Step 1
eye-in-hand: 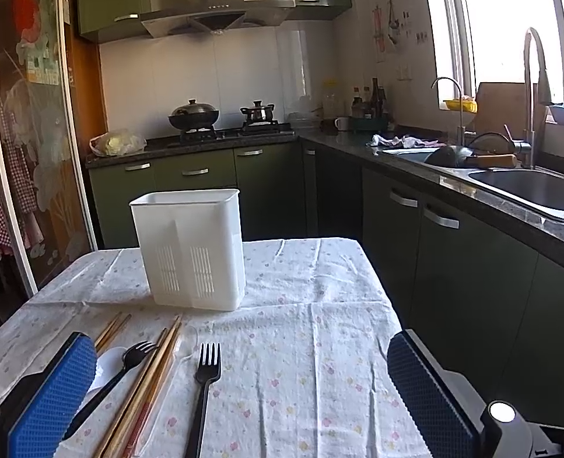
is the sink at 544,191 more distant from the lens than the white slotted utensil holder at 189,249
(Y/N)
Y
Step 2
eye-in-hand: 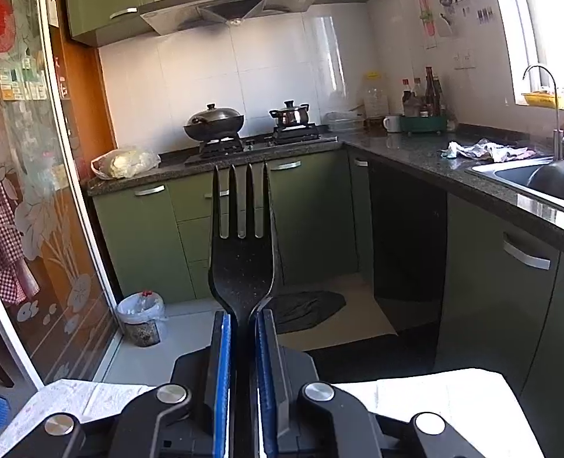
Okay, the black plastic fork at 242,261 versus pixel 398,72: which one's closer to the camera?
Pretty sure it's the black plastic fork at 242,261.
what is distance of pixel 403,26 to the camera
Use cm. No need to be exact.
It's roughly 170 centimeters from the lens.
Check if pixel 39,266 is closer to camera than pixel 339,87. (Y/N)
Y
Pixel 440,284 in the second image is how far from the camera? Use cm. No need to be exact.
The depth is 96 centimeters.
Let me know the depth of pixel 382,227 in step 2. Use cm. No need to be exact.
Pixel 382,227 in step 2 sits about 140 centimeters away.
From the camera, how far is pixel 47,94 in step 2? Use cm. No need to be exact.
That's 130 centimeters.
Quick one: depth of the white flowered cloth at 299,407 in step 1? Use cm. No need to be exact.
31 centimeters.
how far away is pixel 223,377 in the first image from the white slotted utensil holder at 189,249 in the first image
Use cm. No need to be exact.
Straight line: 18 centimeters.
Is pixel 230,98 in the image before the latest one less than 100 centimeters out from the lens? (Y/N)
N
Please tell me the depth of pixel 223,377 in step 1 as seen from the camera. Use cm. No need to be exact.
Looks like 36 centimeters.
